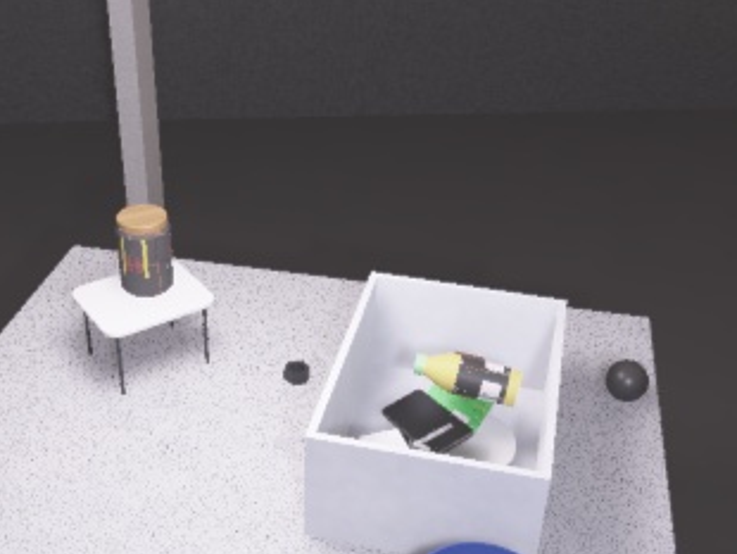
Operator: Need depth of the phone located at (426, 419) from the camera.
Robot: It's roughly 147 centimetres from the lens.
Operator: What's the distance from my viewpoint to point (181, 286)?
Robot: Point (181, 286) sits about 161 centimetres away.
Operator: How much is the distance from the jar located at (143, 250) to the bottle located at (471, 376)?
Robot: Around 53 centimetres, point to point.
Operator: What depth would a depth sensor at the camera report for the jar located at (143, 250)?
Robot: Its depth is about 153 centimetres.
